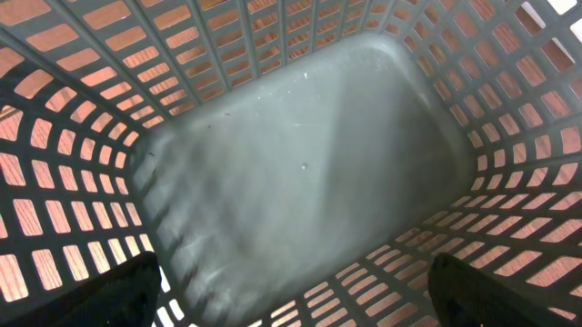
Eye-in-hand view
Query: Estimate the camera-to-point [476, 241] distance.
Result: 22.7 centimeters, roughly.
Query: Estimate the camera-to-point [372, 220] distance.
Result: 29.7 centimeters, roughly.
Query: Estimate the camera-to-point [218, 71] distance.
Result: 27.5 centimeters, roughly.
